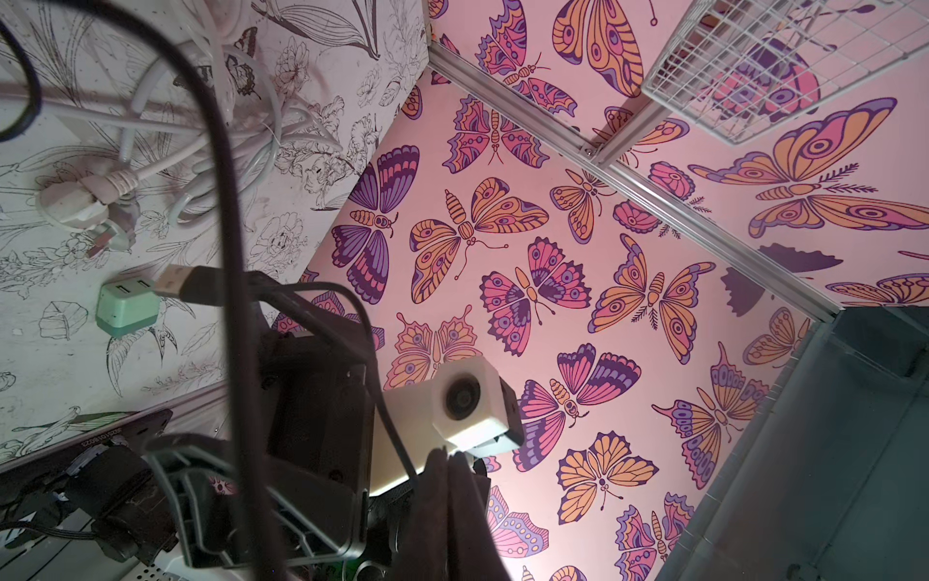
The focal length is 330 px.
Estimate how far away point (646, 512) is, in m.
0.67
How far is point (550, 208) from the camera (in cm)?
68.2
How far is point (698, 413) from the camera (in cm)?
66.9
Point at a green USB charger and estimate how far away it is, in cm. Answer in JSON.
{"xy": [127, 301], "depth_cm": 30.9}
